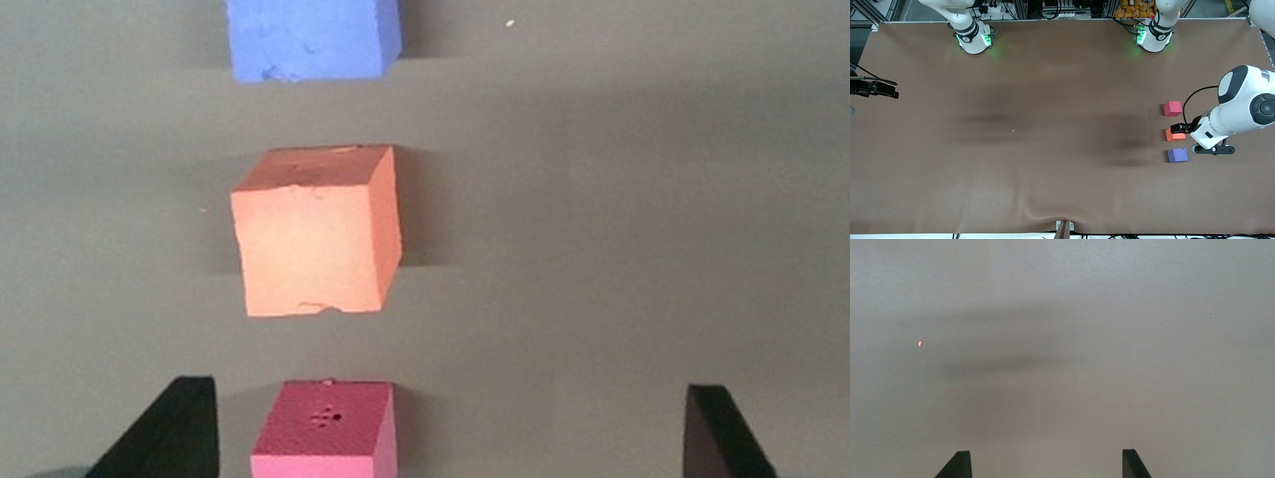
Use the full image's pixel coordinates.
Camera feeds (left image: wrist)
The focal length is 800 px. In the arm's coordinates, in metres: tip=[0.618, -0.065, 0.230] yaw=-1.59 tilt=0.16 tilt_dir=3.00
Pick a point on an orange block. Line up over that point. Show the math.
Orange block: at (318, 230)
Where the gripper would land: (489, 136)
Offset right in the picture ≈ -0.073 m
Offset up in the picture ≈ -0.025 m
Picture right, in the arm's axes = (cos(yaw), sin(yaw)) = (cos(-1.59), sin(-1.59)) = (-0.019, -1.000)
Picture up, in the arm's axes = (-sin(yaw), cos(yaw)) = (1.000, -0.019)
Move = offset right × picture right + offset up × picture up = -0.073 × (-0.019, -1.000) + (-0.025) × (1.000, -0.019) = (-0.024, 0.073) m
Goal = tip + move = (0.618, -0.065) + (-0.024, 0.073) = (0.594, 0.008) m
Length of the move = √((-0.024)² + 0.073²) = 0.077 m
Lined up already (within 0.02 m)? 0.077 ≥ 0.02, so no
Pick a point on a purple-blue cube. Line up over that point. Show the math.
Purple-blue cube: at (312, 7)
Where the gripper would land: (489, 136)
Offset right in the picture ≈ -0.066 m
Offset up in the picture ≈ 0.071 m
Picture right, in the arm's axes = (cos(yaw), sin(yaw)) = (cos(-1.59), sin(-1.59)) = (-0.019, -1.000)
Picture up, in the arm's axes = (-sin(yaw), cos(yaw)) = (1.000, -0.019)
Move = offset right × picture right + offset up × picture up = -0.066 × (-0.019, -1.000) + 0.071 × (1.000, -0.019) = (0.072, 0.065) m
Goal = tip + move = (0.618, -0.065) + (0.072, 0.065) = (0.690, 0.000) m
Length of the move = √(0.072² + 0.065²) = 0.097 m
Lined up already (within 0.02 m)? 0.097 ≥ 0.02, so no
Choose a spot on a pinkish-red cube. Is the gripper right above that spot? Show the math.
Pinkish-red cube: at (326, 469)
Where the gripper would land: (489, 136)
Offset right in the picture ≈ -0.081 m
Offset up in the picture ≈ -0.151 m
Picture right, in the arm's axes = (cos(yaw), sin(yaw)) = (cos(-1.59), sin(-1.59)) = (-0.019, -1.000)
Picture up, in the arm's axes = (-sin(yaw), cos(yaw)) = (1.000, -0.019)
Move = offset right × picture right + offset up × picture up = -0.081 × (-0.019, -1.000) + (-0.151) × (1.000, -0.019) = (-0.149, 0.084) m
Goal = tip + move = (0.618, -0.065) + (-0.149, 0.084) = (0.469, 0.019) m
Length of the move = √((-0.149)² + 0.084²) = 0.171 m
Lined up (within 0.02 m)? 0.171 ≥ 0.02, so no
